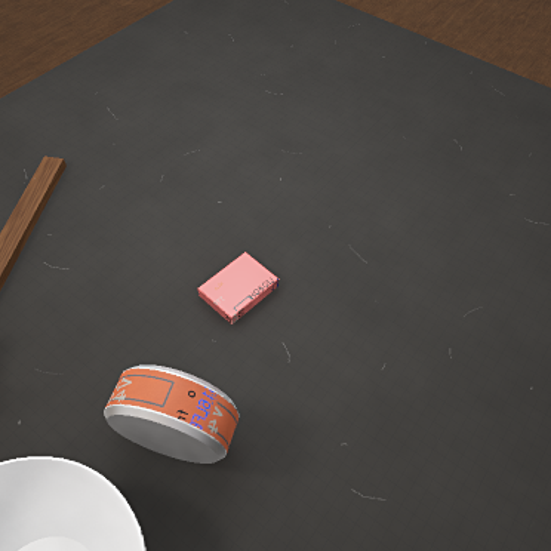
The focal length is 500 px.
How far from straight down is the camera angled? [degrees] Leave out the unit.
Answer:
36
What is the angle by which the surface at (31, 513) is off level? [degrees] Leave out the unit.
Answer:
42
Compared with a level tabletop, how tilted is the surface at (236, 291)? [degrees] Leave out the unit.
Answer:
0
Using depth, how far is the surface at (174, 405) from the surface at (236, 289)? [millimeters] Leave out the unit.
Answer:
153
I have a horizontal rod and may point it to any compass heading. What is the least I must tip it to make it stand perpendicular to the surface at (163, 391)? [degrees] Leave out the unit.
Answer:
90
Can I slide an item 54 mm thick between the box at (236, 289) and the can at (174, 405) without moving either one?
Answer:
yes
